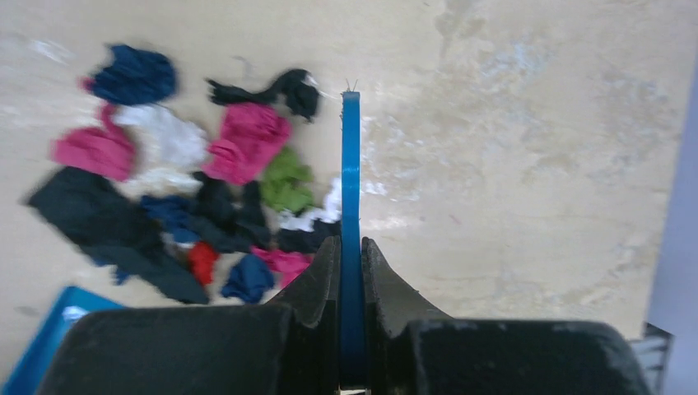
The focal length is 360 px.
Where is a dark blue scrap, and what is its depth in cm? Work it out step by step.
Location: (137, 81)
Endpoints: (129, 104), (142, 50)
Span in the image = √((142 - 129)² + (104 - 50)²) = 56 px
Actual span ≈ 4.1 cm
Depth = focal length × actual span / span in the image = 360 × 4.1 / 56 = 26.4 cm
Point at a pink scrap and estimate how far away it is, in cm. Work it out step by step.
Location: (255, 131)
Endpoints: (231, 183), (265, 105)
Span in the image = √((265 - 231)² + (183 - 105)²) = 85 px
Actual span ≈ 6.7 cm
Depth = focal length × actual span / span in the image = 360 × 6.7 / 85 = 28.4 cm
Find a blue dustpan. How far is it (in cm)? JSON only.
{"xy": [78, 302], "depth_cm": 30.0}
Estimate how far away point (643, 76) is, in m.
0.375
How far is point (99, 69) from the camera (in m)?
0.250
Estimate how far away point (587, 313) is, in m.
0.437
